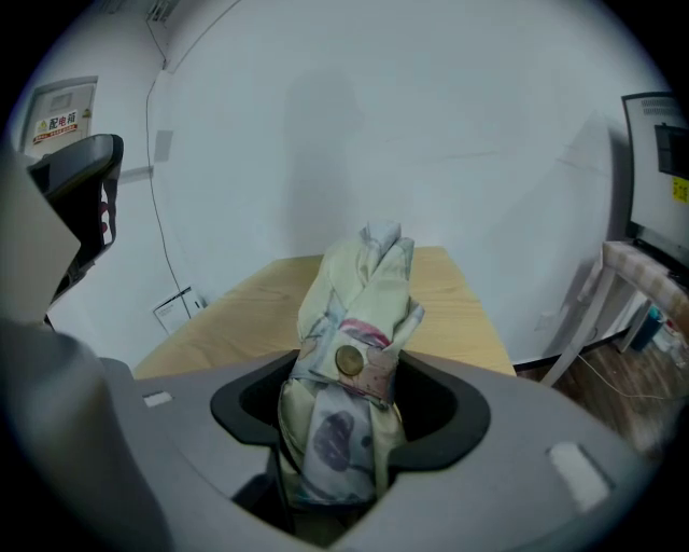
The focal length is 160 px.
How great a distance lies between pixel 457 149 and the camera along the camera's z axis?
30.2 cm

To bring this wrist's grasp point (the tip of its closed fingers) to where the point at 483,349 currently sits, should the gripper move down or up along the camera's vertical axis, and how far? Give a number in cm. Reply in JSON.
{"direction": "down", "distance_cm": 3.4}

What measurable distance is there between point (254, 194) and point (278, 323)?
515mm

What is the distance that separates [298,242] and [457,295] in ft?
1.676

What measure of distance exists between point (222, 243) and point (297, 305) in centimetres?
68.3

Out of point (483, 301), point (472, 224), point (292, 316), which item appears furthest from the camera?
point (483, 301)

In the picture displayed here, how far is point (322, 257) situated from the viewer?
54.5cm

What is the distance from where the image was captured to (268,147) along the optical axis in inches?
16.94

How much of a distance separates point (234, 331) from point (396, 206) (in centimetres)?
49.2

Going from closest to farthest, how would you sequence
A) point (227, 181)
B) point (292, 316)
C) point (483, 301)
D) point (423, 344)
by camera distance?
point (423, 344) < point (292, 316) < point (483, 301) < point (227, 181)

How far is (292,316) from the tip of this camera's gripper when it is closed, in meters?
0.202

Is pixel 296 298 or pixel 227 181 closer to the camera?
pixel 296 298

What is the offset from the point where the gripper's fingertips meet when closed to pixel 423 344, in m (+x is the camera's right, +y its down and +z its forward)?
(0.101, 0.033, 0.070)

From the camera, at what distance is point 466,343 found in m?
0.158

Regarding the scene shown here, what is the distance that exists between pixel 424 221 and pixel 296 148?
0.442 m

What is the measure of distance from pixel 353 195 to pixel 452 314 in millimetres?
394

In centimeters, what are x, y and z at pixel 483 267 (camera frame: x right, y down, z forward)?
(42.4, -1.8, 41.0)

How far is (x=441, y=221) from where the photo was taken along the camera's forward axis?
1.312 ft

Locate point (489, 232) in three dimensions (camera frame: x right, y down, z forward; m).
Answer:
(0.406, -0.117, 0.364)

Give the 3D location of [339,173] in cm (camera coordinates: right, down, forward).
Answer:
(-1.8, -29.0, 42.3)

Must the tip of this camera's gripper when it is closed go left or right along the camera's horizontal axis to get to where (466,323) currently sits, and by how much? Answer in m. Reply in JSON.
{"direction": "right", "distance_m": 0.167}

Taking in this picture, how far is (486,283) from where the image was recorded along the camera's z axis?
0.426 metres

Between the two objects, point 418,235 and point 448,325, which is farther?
point 418,235

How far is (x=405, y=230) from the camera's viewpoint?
44.3 cm

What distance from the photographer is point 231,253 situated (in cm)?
70.5

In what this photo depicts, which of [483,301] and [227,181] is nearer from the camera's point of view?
[483,301]

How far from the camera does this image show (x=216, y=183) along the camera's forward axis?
548mm
